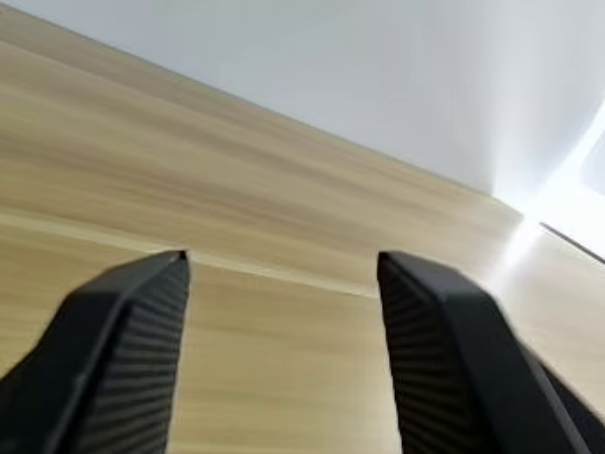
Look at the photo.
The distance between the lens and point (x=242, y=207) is 36.6 centimetres.
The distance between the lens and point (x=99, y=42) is 55.4 centimetres.
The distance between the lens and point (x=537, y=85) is 79.9 centimetres.
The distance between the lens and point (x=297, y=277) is 31.6 centimetres.
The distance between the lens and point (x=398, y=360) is 8.8 centimetres.
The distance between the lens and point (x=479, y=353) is 6.7 centimetres.
